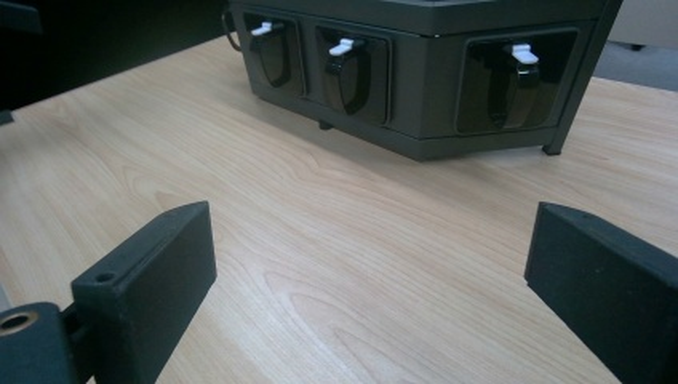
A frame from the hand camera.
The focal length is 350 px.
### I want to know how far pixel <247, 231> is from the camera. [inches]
11.6 in.

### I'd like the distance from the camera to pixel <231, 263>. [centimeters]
27.1 cm.

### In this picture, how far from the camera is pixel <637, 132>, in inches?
14.1 in.

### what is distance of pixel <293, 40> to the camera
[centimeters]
35.5 cm.

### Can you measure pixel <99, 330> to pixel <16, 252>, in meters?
0.332 m.

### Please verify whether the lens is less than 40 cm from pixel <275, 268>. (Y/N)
Y.

